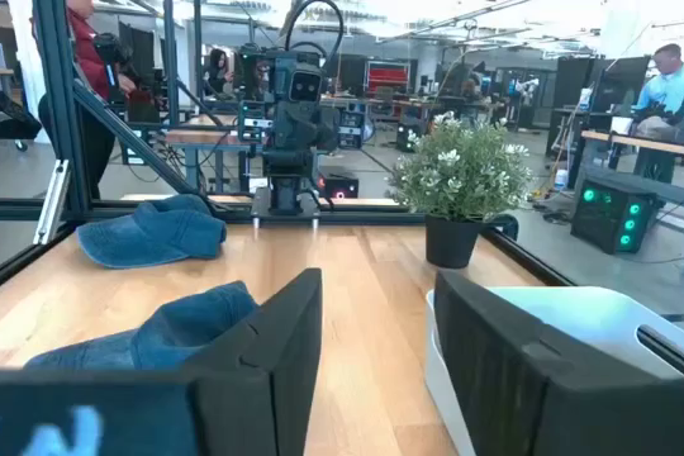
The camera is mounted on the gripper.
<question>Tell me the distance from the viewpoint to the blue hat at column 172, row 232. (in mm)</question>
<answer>599 millimetres</answer>
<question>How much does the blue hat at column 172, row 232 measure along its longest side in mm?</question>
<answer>193 millimetres</answer>
